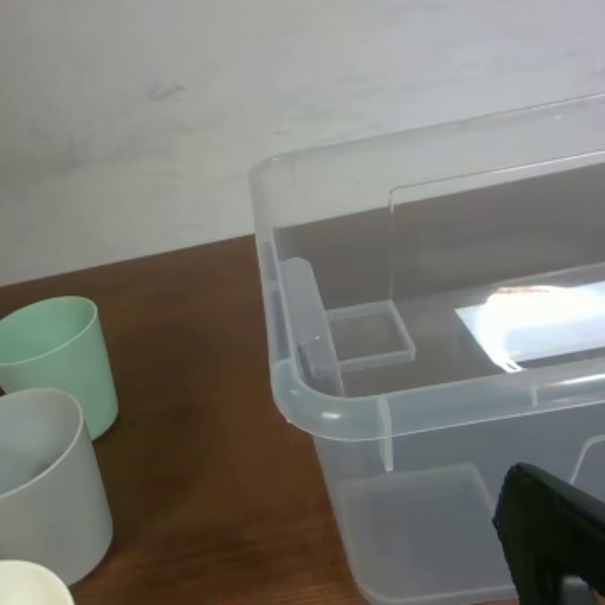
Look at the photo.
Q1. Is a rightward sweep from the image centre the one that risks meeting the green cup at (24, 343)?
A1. no

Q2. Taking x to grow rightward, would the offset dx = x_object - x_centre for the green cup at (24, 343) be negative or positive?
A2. negative

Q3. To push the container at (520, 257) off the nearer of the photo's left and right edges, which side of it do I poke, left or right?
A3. left

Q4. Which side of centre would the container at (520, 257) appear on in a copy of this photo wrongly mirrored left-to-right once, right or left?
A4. left

